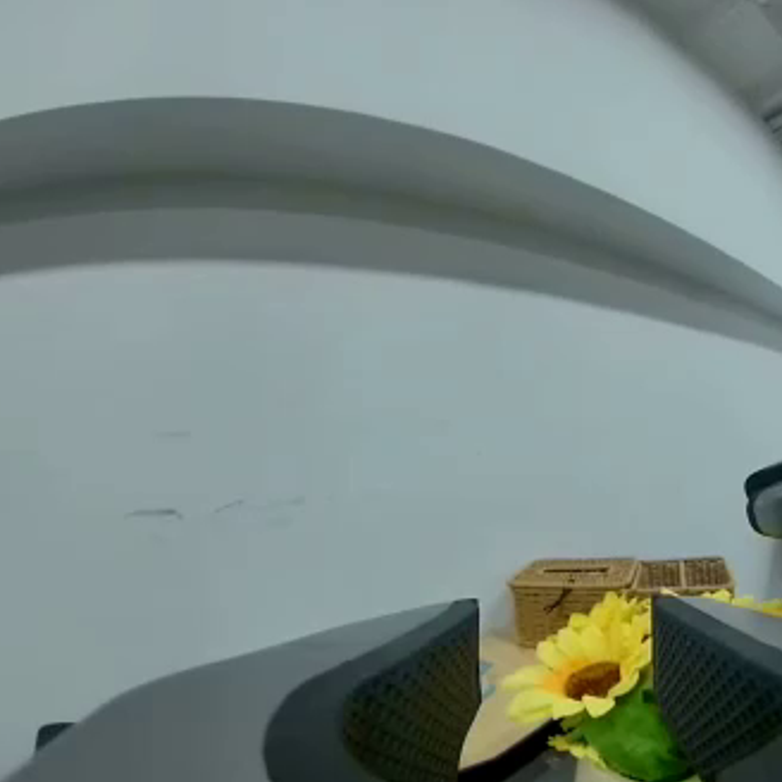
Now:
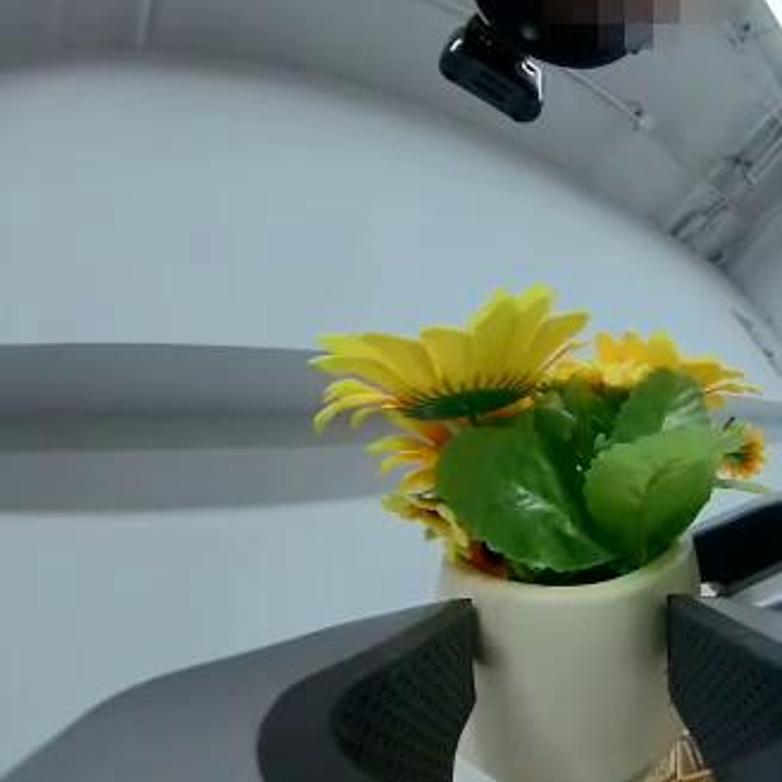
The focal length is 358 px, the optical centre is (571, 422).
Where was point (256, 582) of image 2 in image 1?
[283, 332]
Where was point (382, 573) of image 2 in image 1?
[403, 344]
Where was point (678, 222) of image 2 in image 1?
[773, 109]
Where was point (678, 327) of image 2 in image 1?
[744, 213]
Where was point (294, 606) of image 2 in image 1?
[315, 358]
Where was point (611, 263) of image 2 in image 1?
[690, 122]
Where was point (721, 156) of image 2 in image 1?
out of view
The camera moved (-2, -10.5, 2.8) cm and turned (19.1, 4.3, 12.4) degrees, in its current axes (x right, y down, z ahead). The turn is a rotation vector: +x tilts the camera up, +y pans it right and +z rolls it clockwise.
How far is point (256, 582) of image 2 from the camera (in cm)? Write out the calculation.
Same point in image 1: (283, 332)
Lens distortion: too large to triangulate
Depth ≈ 34.4 cm
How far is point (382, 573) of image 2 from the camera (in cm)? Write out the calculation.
Same point in image 1: (403, 344)
Lens distortion: too large to triangulate
Depth ≈ 45.0 cm
